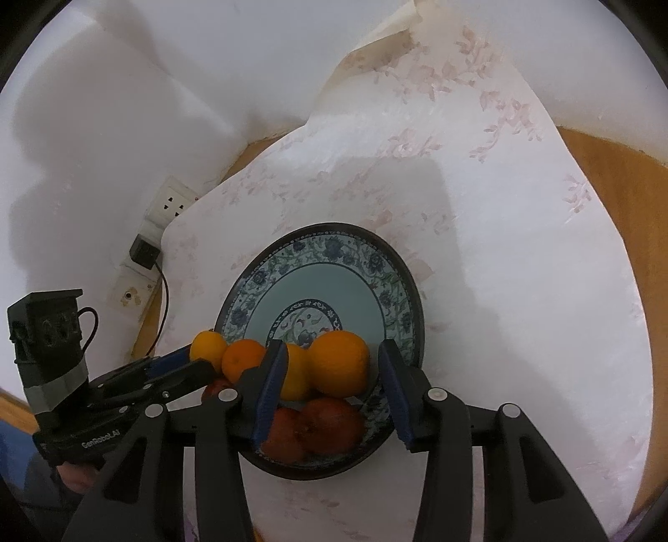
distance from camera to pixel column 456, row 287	13.6 centimeters
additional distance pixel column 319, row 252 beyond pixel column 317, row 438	8.1 centimeters
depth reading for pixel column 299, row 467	11.9 centimeters
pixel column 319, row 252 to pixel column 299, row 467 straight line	14.8 centimeters
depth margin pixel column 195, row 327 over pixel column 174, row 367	9.4 centimeters
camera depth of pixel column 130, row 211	33.7 centimeters
